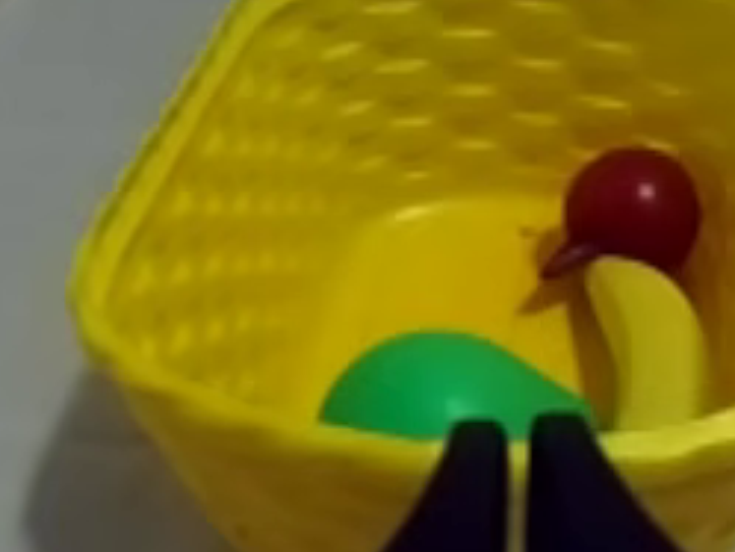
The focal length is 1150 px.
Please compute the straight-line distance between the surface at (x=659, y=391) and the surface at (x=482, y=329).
Roughly 76 millimeters in a straight line.
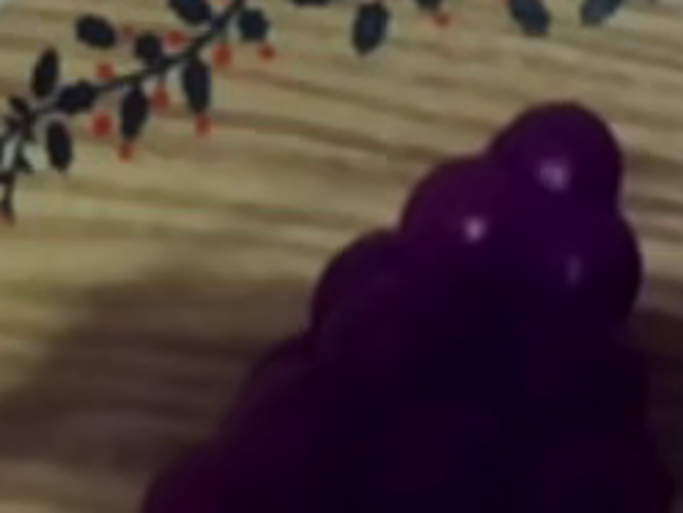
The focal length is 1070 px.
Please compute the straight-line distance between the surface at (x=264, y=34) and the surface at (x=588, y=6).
Roughly 51 millimeters in a straight line.
